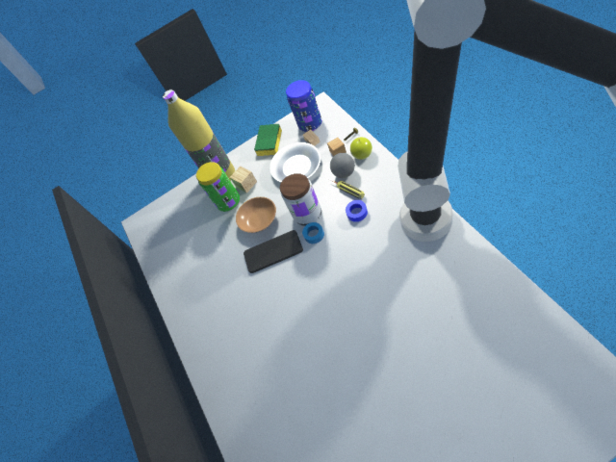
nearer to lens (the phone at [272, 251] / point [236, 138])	The phone at [272, 251]
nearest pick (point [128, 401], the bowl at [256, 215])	Point [128, 401]
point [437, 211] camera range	3.4 feet
